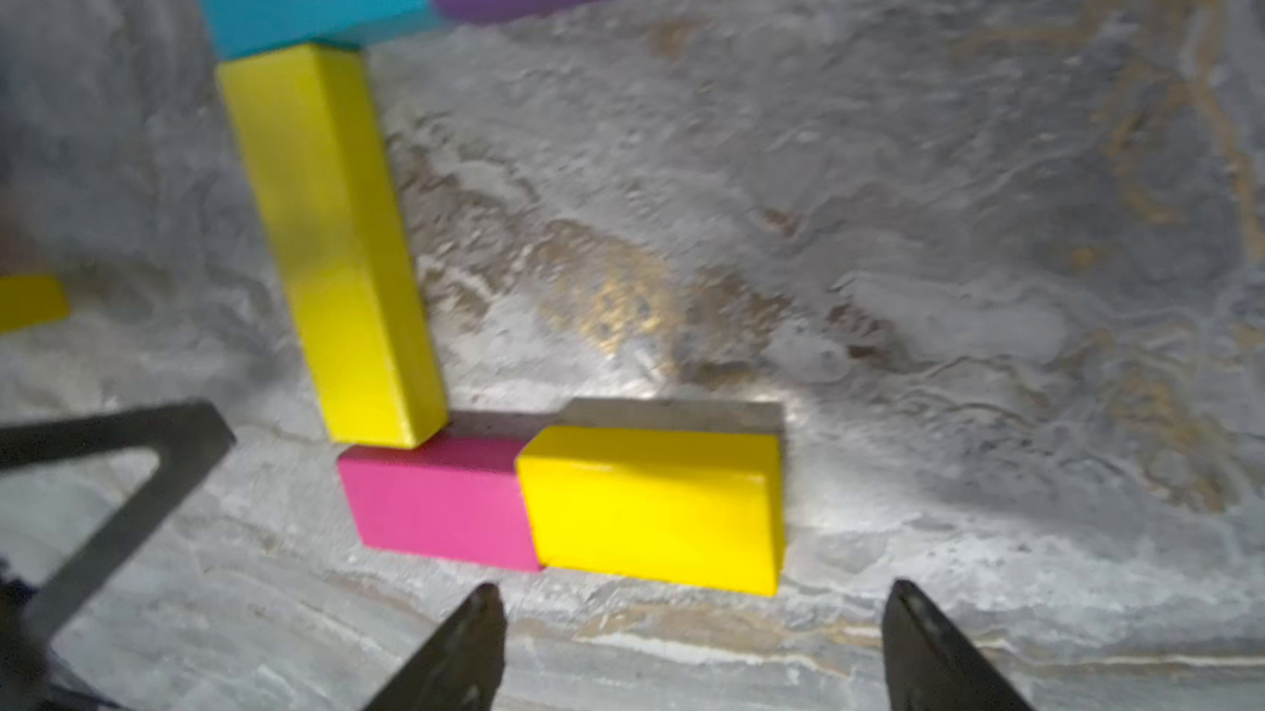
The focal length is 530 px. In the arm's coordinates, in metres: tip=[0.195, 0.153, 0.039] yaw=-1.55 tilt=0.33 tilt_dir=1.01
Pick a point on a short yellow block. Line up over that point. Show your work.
Short yellow block: at (653, 506)
Going straight down, the gripper lands at: (729, 539)
Gap right in the picture ≈ -0.018 m
Gap up in the picture ≈ 0.004 m
Picture right, in the arm's axes = (cos(yaw), sin(yaw)) = (cos(-1.55), sin(-1.55)) = (0.021, -1.000)
Picture up, in the arm's axes = (-sin(yaw), cos(yaw)) = (1.000, 0.021)
Move = gap right · picture right + gap up · picture up = -0.018 · (0.021, -1.000) + 0.004 · (1.000, 0.021) = (0.004, 0.018) m
New position = tip + move = (0.195, 0.153) + (0.004, 0.018) = (0.199, 0.171) m
Distance to move = √(0.004² + 0.018²) = 0.018 m
Lined up before the move (within 0.02 m)? 0.018 < 0.02, so yes
